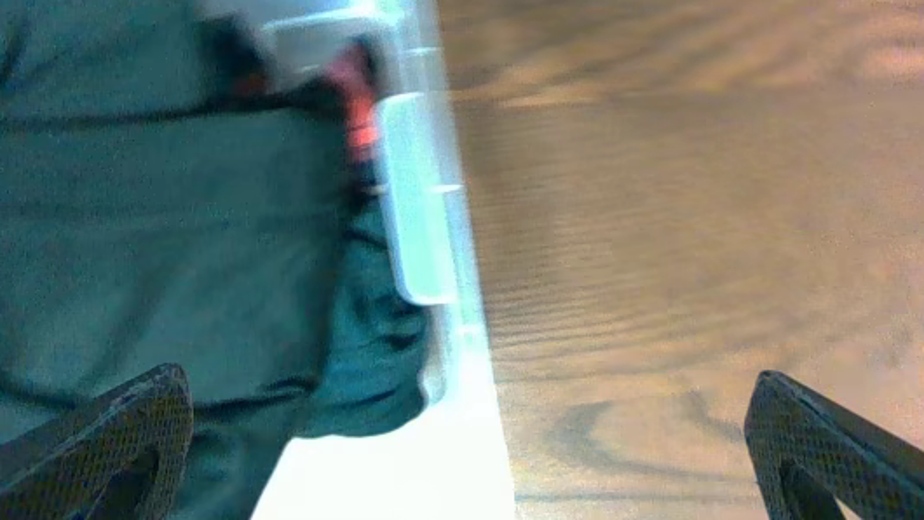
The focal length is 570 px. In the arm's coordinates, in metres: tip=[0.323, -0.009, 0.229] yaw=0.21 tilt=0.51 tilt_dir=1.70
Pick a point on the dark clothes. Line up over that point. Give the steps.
Dark clothes: at (126, 210)
Going straight down, the gripper lands at: (450, 297)
Error right in the image: about -0.131 m
Error up in the image: about 0.041 m
Image right, in the arm's axes = (cos(yaw), sin(yaw)) = (cos(0.21), sin(0.21)) = (0.978, 0.208)
Image up, in the arm's axes = (-sin(yaw), cos(yaw)) = (-0.208, 0.978)
Move = error right * image right + error up * image up = -0.131 * (0.978, 0.208) + 0.041 * (-0.208, 0.978) = (-0.137, 0.013) m
New position = tip + move = (0.323, -0.009) + (-0.137, 0.013) = (0.186, 0.004) m
Distance to move = sqrt((-0.137)^2 + 0.013^2) = 0.138 m
Lined up to begin with (within 0.02 m)? 0.138 >= 0.02, so no
